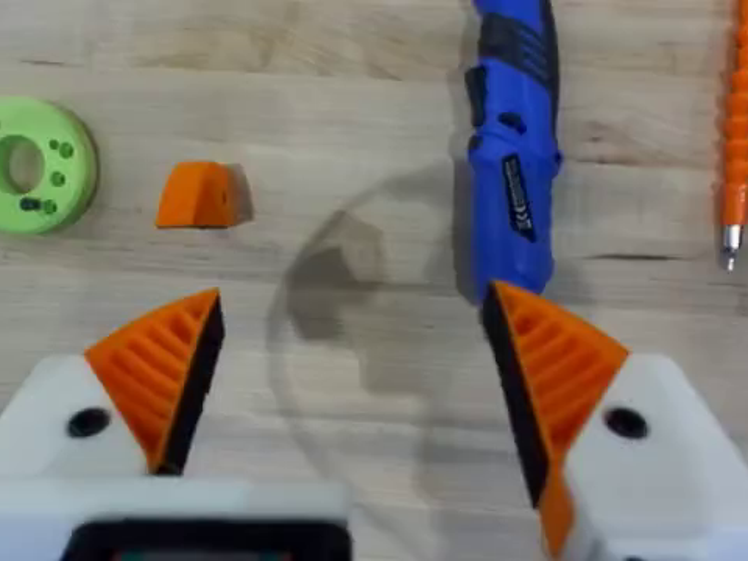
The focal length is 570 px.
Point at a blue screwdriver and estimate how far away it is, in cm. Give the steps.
Pixel: (511, 141)
Endpoints: (467, 152), (559, 151)
Size in pixels = sqrt((559 - 467)^2 + (152 - 151)^2) = 92 px
Physical size: about 5.3 cm
Depth = focal length * physical size / size in pixels = 570 * 5.3 / 92 = 32.8 cm
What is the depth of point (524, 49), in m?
0.329
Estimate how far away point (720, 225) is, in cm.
36.6
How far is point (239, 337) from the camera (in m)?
0.387
